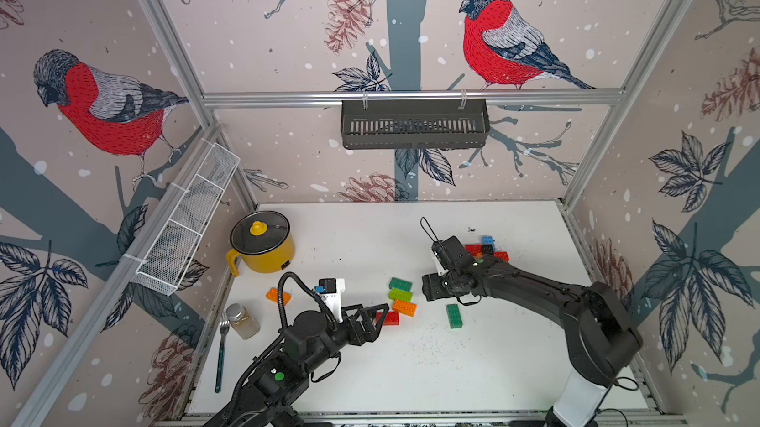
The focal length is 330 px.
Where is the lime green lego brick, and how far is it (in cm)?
(400, 295), 96.8 cm
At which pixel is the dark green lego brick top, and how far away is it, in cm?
(394, 282), 100.2 cm
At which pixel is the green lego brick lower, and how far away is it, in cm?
(453, 315), 93.3 cm
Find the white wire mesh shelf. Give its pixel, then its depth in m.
(166, 253), 0.814 m
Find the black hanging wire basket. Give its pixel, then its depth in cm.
(383, 124), 107.7 cm
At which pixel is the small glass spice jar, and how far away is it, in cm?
(242, 321), 85.2 cm
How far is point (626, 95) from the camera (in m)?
0.920
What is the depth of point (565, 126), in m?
1.039
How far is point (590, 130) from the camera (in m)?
1.048
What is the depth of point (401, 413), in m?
0.812
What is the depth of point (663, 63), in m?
0.848
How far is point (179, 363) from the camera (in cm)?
87.3
